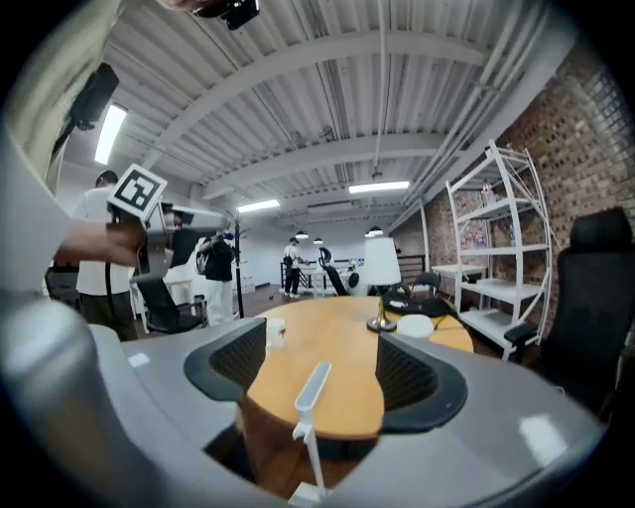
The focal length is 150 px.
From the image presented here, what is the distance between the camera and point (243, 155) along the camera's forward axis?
219.6cm

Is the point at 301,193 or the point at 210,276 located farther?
the point at 301,193

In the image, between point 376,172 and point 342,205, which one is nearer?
point 376,172

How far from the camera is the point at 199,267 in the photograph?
1735 millimetres

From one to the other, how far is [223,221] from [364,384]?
45.0 centimetres

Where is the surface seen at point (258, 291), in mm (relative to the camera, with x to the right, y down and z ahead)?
(-2034, 1355, 4681)

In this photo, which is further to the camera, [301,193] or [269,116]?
[301,193]

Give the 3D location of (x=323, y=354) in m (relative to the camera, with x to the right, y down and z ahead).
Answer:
(0.014, 0.327, 0.413)

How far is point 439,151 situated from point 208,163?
3.881m

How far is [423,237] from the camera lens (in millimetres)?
3672

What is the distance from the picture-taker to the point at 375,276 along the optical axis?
516mm

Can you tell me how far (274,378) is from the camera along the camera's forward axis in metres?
0.303

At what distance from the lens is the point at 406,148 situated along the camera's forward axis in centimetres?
176.2

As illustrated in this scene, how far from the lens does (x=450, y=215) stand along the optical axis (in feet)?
7.629

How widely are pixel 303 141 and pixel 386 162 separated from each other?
1680 millimetres

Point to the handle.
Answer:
[310, 388]

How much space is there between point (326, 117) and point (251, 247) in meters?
4.449

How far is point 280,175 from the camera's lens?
2456 millimetres
